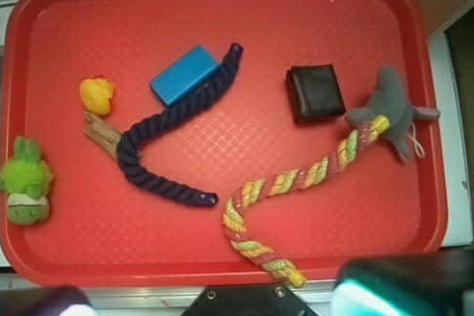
Estimate the blue block's real width, not how big it looks in the image. Give it in centimeters. -> Approximately 3.3 cm.
how long is the thing, the blue block
Give it in centimeters. -> Around 6.5 cm, longest side.
